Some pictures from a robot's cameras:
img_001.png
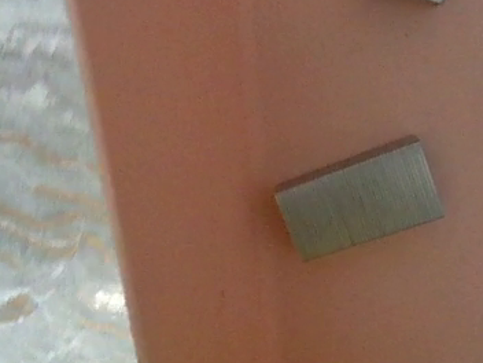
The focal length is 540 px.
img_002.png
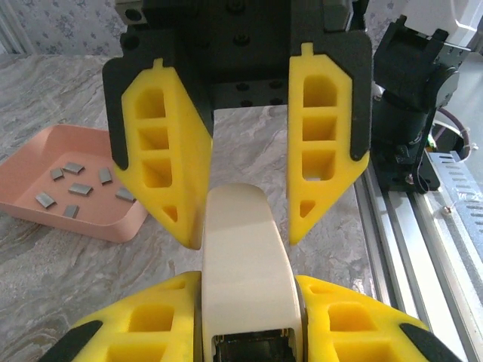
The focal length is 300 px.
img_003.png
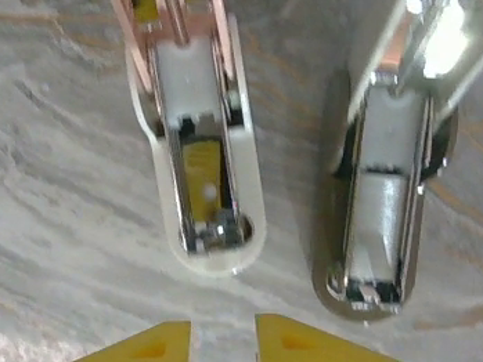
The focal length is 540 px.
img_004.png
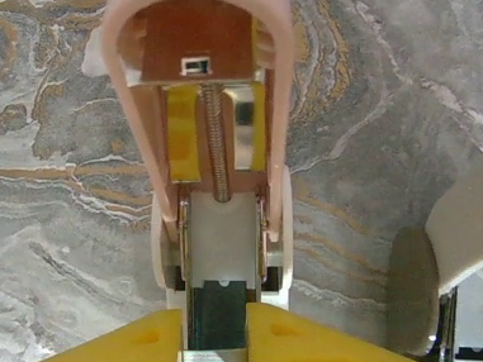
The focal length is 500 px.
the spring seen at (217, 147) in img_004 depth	3.2 inches
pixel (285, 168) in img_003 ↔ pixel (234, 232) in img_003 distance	1.0 inches
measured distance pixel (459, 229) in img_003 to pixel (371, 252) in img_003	1.3 inches
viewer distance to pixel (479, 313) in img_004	3.9 inches
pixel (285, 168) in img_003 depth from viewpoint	5.9 inches
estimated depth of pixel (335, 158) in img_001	3.4 inches
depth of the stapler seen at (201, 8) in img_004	2.3 inches
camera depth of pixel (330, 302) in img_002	2.8 inches
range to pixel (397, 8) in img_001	3.1 inches
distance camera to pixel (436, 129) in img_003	5.0 inches
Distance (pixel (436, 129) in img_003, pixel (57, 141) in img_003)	3.9 inches
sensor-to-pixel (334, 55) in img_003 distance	5.8 inches
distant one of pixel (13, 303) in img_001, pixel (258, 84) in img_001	Pixel (13, 303) in img_001
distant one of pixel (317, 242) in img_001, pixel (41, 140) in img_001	Pixel (41, 140) in img_001
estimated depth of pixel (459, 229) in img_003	6.0 inches
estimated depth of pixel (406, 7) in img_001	3.1 inches
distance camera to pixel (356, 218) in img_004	4.7 inches
